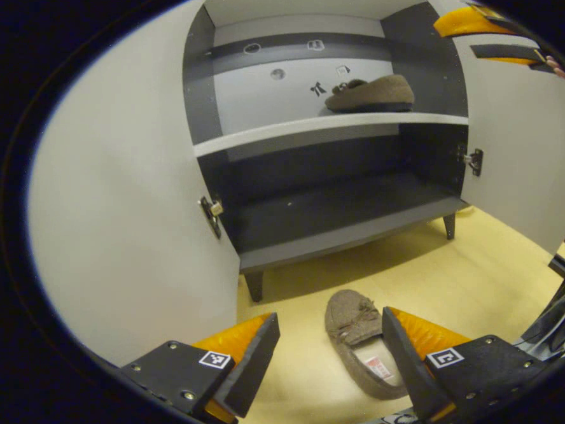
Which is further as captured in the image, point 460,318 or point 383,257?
point 383,257

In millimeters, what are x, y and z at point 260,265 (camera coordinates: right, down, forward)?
(-35, 90, 296)

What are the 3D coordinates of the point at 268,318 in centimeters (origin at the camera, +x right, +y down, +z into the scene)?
(-1.4, 8.8, 13.2)

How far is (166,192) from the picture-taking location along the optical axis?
0.500 ft

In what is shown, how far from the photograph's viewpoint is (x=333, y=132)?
42.9 centimetres

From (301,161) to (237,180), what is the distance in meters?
0.158

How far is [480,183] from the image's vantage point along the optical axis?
24.0 cm

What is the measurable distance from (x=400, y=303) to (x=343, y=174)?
362 millimetres

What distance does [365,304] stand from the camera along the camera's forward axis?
249 millimetres

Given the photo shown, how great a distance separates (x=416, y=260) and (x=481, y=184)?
22.0cm

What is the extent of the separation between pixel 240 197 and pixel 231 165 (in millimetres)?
91

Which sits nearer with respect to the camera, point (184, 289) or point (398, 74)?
point (184, 289)

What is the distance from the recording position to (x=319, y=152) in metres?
0.452

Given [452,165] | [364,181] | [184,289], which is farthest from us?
[364,181]

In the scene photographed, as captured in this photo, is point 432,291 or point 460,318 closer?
point 460,318

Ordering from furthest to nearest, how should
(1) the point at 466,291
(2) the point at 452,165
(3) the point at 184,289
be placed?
(2) the point at 452,165
(1) the point at 466,291
(3) the point at 184,289

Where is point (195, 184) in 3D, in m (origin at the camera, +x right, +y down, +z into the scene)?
(-0.101, -0.035, 0.215)

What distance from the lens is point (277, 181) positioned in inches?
19.06

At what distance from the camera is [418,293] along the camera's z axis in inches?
10.24

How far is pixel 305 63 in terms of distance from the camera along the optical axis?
14.40 inches

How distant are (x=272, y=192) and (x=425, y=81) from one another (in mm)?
494

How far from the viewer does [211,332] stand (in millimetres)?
146

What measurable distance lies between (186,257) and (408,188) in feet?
1.432
